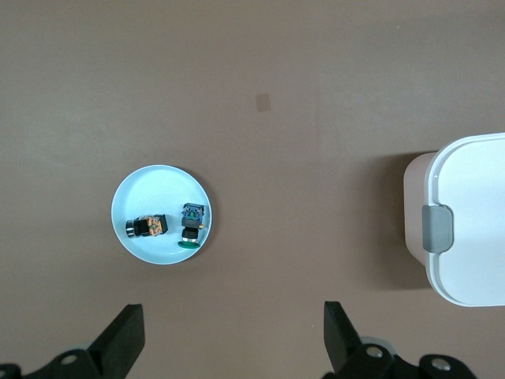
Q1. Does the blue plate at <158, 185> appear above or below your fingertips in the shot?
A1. Above.

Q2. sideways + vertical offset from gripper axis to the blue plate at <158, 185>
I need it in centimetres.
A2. 17.0 cm left / 4.0 cm up.

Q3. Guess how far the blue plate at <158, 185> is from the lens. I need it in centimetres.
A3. Approximately 56.5 cm.

